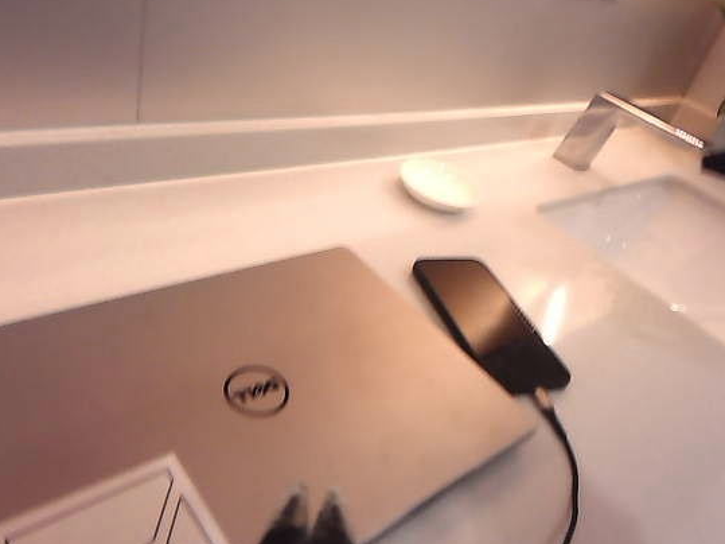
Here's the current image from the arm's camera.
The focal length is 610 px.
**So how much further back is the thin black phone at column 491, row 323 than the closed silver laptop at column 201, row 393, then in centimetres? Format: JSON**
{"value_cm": 15.3}

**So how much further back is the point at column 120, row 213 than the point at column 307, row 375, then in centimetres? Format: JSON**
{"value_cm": 12.6}

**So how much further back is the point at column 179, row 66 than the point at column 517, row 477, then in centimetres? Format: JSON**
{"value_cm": 13.1}

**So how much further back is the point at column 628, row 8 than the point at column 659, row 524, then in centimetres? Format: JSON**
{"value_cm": 52.1}

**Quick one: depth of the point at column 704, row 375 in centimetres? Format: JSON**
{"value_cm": 56.3}

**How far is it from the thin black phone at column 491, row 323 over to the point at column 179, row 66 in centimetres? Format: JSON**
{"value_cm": 35.1}

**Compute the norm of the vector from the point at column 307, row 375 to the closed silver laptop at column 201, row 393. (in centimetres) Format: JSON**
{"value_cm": 7.0}

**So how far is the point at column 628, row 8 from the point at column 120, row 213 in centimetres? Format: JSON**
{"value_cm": 81.1}

